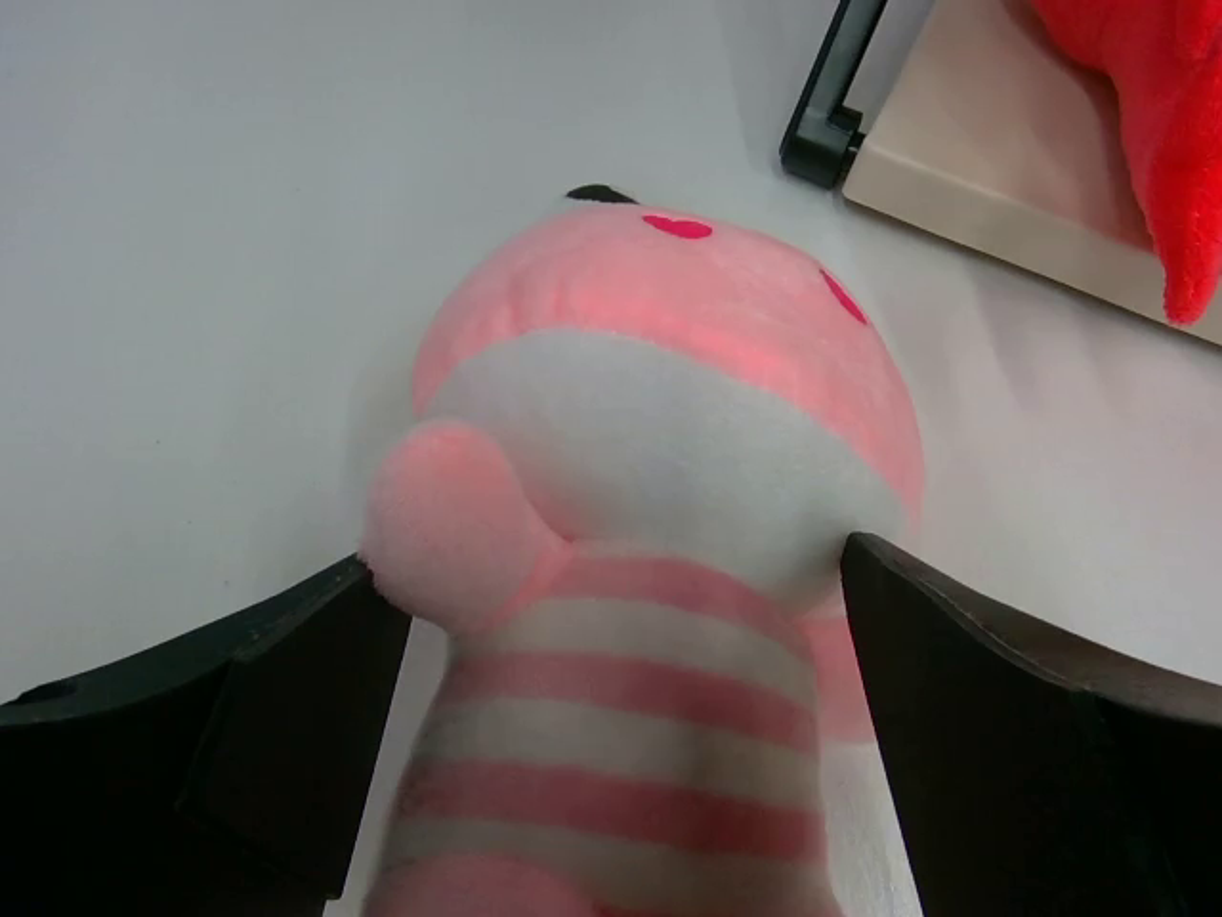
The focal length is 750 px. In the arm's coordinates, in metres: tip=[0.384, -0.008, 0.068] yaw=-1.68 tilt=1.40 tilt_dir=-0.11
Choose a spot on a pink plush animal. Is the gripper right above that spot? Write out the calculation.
Pink plush animal: pixel (663, 411)
Spot straight below the gripper: (625, 555)
Offset right in the picture: about 0.006 m
Offset up in the picture: about 0.017 m
Picture right, in the arm's axes = (cos(yaw), sin(yaw)) = (cos(-1.68), sin(-1.68)) = (-0.109, -0.994)
Picture up, in the arm's axes = (-sin(yaw), cos(yaw)) = (0.994, -0.109)
Move = offset right * picture right + offset up * picture up = 0.006 * (-0.109, -0.994) + 0.017 * (0.994, -0.109) = (0.016, -0.008) m
Goal = tip + move = (0.384, -0.008) + (0.016, -0.008) = (0.400, -0.016) m
Length of the move = sqrt(0.016^2 + (-0.008)^2) = 0.018 m
Lined up (within 0.02 m)? 0.018 < 0.02, so yes
